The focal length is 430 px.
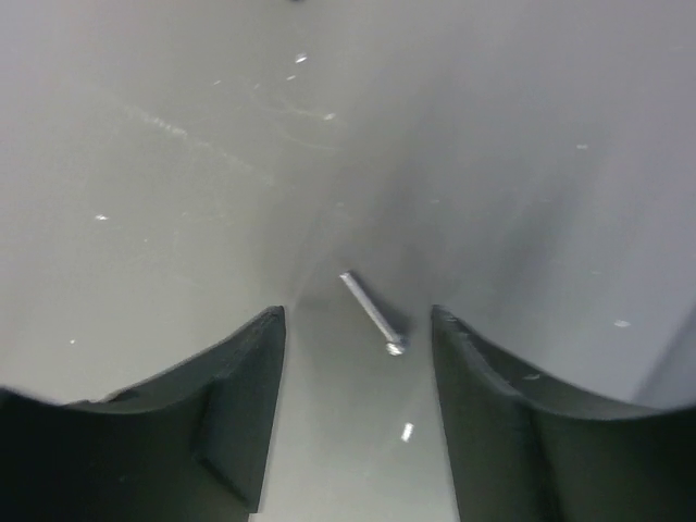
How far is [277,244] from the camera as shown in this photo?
15.5 cm

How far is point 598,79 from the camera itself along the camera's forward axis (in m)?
0.140

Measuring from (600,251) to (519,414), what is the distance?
0.109 m

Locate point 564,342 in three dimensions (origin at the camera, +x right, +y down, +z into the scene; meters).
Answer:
(0.079, 0.030, 0.157)

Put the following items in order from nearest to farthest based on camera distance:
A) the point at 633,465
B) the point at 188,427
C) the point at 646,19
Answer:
1. the point at 633,465
2. the point at 188,427
3. the point at 646,19

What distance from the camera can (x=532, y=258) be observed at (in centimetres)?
15.2

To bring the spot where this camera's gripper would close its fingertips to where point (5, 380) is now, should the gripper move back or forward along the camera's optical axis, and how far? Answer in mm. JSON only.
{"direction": "forward", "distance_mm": 22}

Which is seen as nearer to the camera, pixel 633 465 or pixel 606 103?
pixel 633 465

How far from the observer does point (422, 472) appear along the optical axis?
17.0 centimetres

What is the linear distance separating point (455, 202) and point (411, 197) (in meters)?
0.015

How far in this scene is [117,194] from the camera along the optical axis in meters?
0.155

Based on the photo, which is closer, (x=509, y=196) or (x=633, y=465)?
(x=633, y=465)

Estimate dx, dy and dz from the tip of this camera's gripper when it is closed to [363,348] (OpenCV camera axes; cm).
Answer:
(0.3, 1.4, 1.2)

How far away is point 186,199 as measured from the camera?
0.154 meters

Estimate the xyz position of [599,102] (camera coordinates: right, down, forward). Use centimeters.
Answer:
(8.3, -5.3, 14.1)

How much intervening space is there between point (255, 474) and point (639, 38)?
0.578 feet

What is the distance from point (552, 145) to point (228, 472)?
0.453 feet

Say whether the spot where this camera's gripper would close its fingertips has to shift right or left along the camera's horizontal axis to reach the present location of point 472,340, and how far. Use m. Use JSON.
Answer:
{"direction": "right", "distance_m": 0.029}

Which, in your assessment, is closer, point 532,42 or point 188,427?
point 188,427

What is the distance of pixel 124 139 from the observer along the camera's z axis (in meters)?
0.151

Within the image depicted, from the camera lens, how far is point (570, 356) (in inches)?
6.22

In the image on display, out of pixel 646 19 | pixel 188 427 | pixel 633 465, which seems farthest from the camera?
pixel 646 19

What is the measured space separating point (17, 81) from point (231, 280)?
0.102 m

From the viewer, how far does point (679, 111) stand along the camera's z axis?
140 millimetres

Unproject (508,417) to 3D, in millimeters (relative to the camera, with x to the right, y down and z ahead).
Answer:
(26, 26, 70)

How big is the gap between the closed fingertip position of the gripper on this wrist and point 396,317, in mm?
18

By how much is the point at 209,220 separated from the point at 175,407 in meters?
0.101
